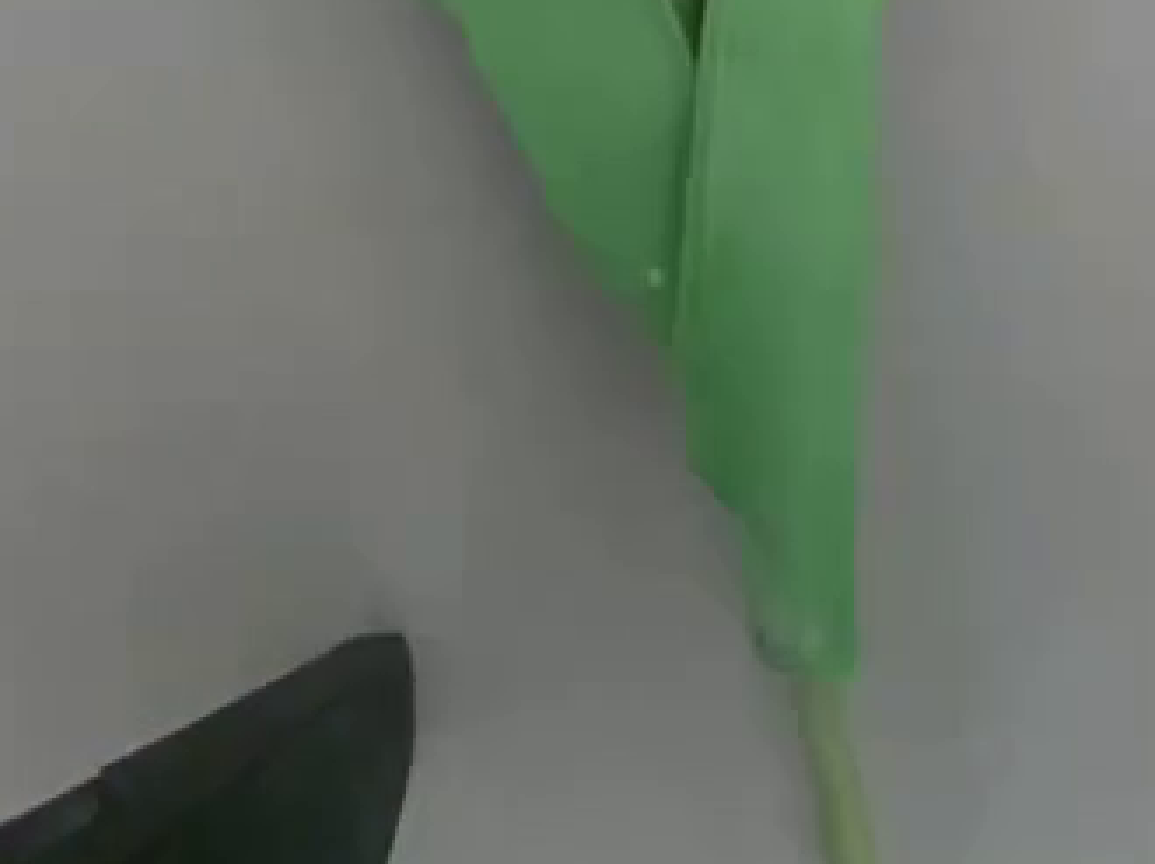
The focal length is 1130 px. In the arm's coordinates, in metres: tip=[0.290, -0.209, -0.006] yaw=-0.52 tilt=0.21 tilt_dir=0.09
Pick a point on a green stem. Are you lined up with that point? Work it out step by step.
Green stem: pixel (845, 816)
Going straight down, the gripper lands at: (802, 669)
Offset right in the image: about 0.004 m
Offset up in the image: about -0.015 m
Image right, in the arm's axes = (cos(yaw), sin(yaw)) = (cos(-0.52), sin(-0.52)) = (0.868, -0.497)
Image up, in the arm's axes = (-sin(yaw), cos(yaw)) = (0.497, 0.868)
Move = offset right * image right + offset up * image up = 0.004 * (0.868, -0.497) + (-0.015) * (0.497, 0.868) = (-0.004, -0.015) m
Target = tip + move = (0.290, -0.209) + (-0.004, -0.015) = (0.286, -0.224) m
Distance to move = sqrt((-0.004)^2 + (-0.015)^2) = 0.016 m
Lined up (within 0.02 m)? 0.016 < 0.02, so yes
